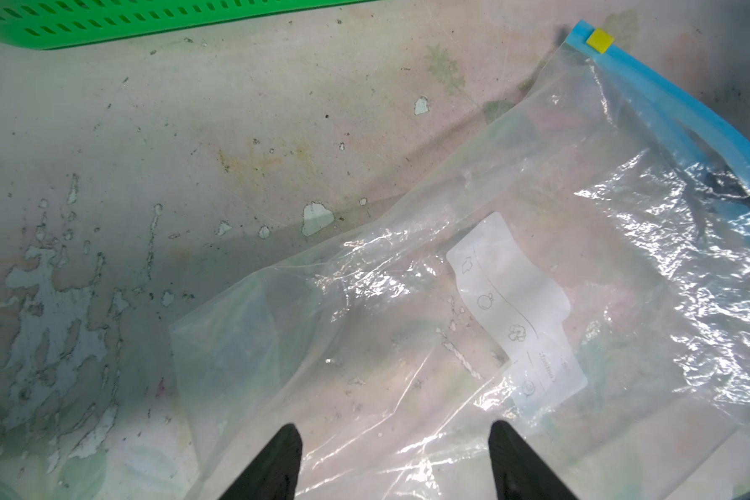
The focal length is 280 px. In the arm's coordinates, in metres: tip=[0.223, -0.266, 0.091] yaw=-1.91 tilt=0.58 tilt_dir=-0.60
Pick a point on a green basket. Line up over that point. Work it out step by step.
Green basket: pixel (152, 12)
Spot straight below the gripper: (373, 366)
Offset right in the picture ≈ -0.122 m
Offset up in the picture ≈ 0.184 m
Picture right, in the arm's axes = (cos(yaw), sin(yaw)) = (cos(-1.91), sin(-1.91)) = (-0.333, -0.943)
Picture up, in the arm's axes = (-sin(yaw), cos(yaw)) = (0.943, -0.333)
Move = offset right * picture right + offset up * picture up = -0.122 * (-0.333, -0.943) + 0.184 * (0.943, -0.333) = (0.214, 0.054) m
Target = tip + move = (0.223, -0.266) + (0.214, 0.054) = (0.437, -0.212) m
Distance to move = sqrt(0.214^2 + 0.054^2) = 0.221 m
Lined up before moving (within 0.02 m)? 0.221 >= 0.02, so no
